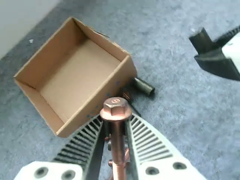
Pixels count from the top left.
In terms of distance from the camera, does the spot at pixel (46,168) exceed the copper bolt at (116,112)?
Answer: No
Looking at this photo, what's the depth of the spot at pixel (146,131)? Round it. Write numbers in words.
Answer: Ten centimetres
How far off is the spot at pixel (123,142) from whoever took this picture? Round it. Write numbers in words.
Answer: Thirteen centimetres
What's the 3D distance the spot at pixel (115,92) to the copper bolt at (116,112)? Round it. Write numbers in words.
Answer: Fifteen centimetres
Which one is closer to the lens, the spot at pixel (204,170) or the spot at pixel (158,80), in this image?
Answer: The spot at pixel (204,170)
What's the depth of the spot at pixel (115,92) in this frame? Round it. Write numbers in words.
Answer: Twenty-seven centimetres
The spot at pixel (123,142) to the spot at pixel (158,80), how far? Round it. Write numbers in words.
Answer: Seventeen centimetres
